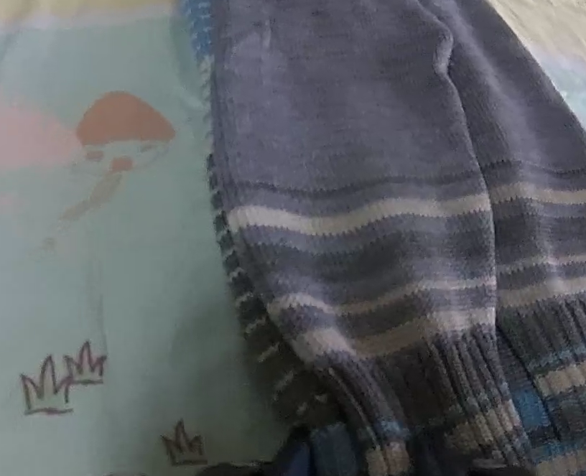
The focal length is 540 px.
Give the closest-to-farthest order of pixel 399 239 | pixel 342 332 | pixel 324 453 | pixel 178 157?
pixel 324 453 < pixel 342 332 < pixel 399 239 < pixel 178 157

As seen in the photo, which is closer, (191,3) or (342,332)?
(342,332)

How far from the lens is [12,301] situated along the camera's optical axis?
0.172 m

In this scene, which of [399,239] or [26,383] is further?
[399,239]

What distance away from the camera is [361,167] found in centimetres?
21.4

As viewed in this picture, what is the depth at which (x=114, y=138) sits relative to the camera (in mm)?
221

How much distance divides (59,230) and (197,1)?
15.0cm

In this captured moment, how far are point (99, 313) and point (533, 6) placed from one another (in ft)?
1.384

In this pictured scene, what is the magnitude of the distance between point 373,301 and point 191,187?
0.087 metres

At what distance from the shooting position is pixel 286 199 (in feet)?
0.650

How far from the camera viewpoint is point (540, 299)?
20.0 cm

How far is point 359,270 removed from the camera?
0.187 m

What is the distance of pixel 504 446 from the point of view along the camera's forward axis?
0.508ft

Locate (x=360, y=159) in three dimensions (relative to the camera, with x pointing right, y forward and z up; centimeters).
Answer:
(2.7, 21.7, 3.3)

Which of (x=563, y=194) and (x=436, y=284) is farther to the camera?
(x=563, y=194)

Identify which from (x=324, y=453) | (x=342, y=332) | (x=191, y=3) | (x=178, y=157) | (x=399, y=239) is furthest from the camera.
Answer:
(x=191, y=3)

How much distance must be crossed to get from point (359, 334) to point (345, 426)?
3.4 cm

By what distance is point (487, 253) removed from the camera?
0.204m

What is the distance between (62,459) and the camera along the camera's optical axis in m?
0.146

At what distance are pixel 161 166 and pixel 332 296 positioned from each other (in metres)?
0.092

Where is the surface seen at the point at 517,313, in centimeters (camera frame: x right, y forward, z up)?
(8.8, 19.6, -2.9)

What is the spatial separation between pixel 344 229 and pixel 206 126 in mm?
83

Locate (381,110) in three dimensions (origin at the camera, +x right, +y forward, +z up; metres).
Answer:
(0.039, 0.238, 0.059)
